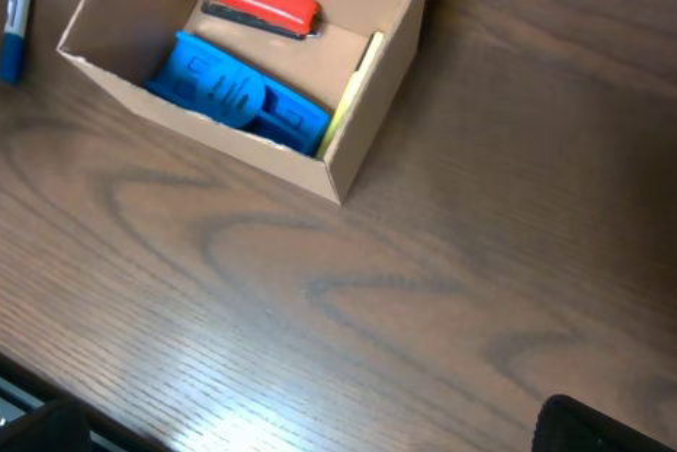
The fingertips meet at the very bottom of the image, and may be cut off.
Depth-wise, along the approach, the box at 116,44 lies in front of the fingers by 297 millimetres.
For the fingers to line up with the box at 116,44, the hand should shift 139 millimetres to the left.
